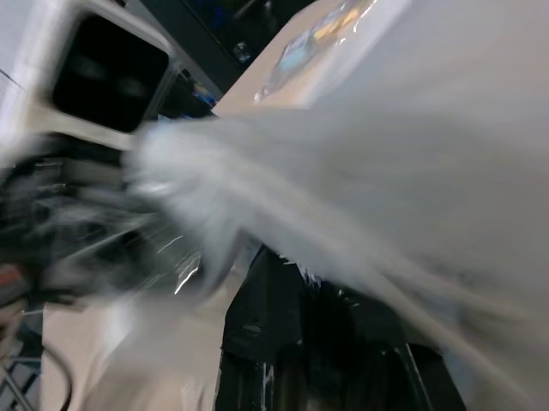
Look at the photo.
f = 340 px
The nearer to the camera, of the spot at (324, 15) and the spot at (145, 109), is the spot at (145, 109).
In this photo, of the spot at (140, 126) and the spot at (352, 271), the one closer to the camera is the spot at (352, 271).
The distance between the lens and the spot at (51, 21) is 10.9 centimeters.
Depth comparison of the spot at (322, 282) and the spot at (153, 60): the farther is the spot at (153, 60).
In the real scene, the spot at (145, 109) and the spot at (140, 126) are separated by 0.8 centimeters, point to point.
